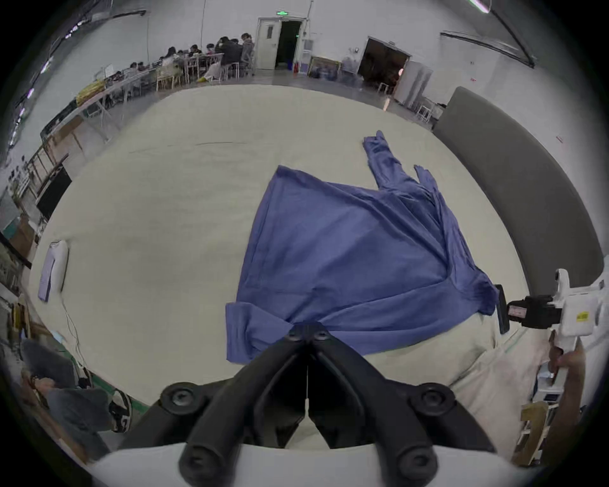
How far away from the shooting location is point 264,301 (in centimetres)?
22.1

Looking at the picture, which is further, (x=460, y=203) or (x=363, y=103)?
(x=363, y=103)

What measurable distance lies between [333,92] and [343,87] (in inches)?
49.36

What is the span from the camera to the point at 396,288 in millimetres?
263

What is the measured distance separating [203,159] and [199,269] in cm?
27.9

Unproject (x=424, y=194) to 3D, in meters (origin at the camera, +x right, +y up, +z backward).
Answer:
(0.321, 0.131, -0.404)

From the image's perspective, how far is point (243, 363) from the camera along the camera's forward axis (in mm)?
176

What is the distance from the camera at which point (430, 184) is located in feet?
1.53

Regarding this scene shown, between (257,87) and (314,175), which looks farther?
(257,87)

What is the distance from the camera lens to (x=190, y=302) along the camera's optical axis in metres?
0.20

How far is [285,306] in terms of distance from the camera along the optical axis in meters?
0.22

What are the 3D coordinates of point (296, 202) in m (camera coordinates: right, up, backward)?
(-0.015, 0.076, -0.321)

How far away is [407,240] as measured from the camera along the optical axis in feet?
1.04

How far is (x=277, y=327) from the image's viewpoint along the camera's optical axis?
0.20 meters

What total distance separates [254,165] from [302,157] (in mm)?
118

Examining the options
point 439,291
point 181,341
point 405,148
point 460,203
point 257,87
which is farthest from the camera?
point 257,87

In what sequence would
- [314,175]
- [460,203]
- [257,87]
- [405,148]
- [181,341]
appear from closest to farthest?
[181,341] → [314,175] → [460,203] → [405,148] → [257,87]

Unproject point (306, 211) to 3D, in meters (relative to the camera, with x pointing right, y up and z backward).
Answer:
(0.004, 0.058, -0.312)

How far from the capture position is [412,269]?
287mm

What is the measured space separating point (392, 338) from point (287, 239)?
218mm

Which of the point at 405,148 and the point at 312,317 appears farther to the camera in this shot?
the point at 405,148

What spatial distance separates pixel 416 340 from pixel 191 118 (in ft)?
2.95

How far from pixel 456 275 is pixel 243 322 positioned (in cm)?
41.9
